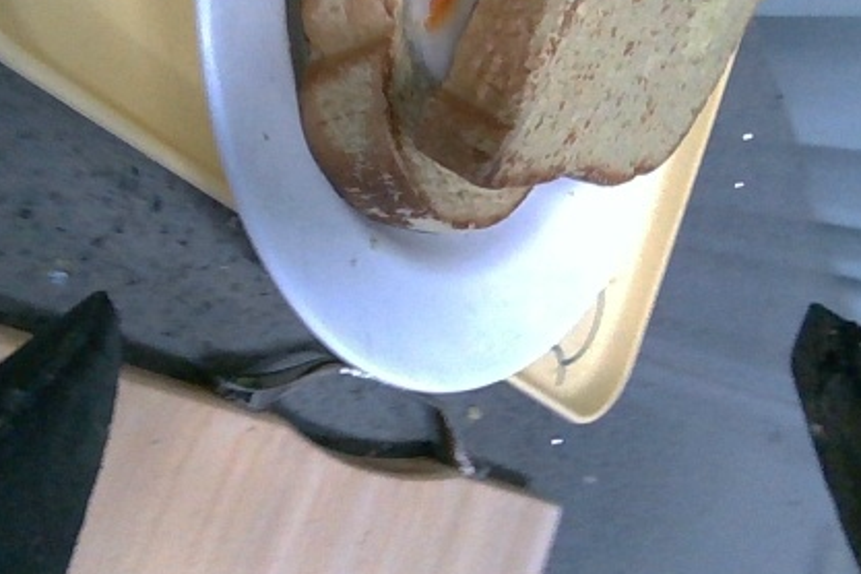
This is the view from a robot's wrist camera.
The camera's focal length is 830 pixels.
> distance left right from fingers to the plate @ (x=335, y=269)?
Left 1.9 cm
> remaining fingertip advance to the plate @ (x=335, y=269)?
6.2 cm
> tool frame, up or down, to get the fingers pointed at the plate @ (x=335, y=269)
Down
